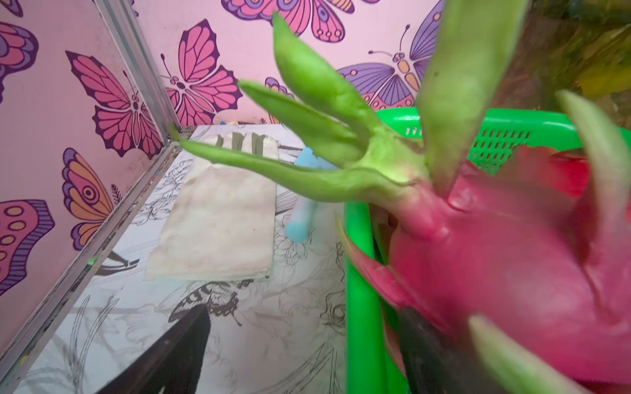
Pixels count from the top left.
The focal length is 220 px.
**the depth at the green tray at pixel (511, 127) (mm)? Just the number.**
236

**How much lateral travel brings the tool tip in line with the green tray (mm)?**
221 right

**What vertical offset, in the gripper frame, lies between the green tray and the gripper's approach axis (mm)?**
40 up

